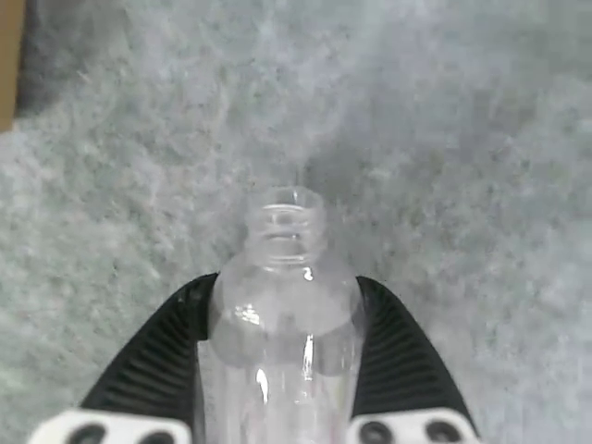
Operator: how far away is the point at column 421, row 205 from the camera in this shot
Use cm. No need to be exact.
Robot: Looks like 13 cm.
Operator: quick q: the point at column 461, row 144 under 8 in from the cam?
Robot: Yes.
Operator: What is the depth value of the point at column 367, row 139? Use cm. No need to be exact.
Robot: Approximately 12 cm.
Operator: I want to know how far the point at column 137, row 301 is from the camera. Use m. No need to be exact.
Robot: Close to 0.14 m.
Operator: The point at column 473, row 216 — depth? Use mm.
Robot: Maybe 129 mm.
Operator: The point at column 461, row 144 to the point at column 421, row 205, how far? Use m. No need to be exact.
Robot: Around 0.02 m, point to point.
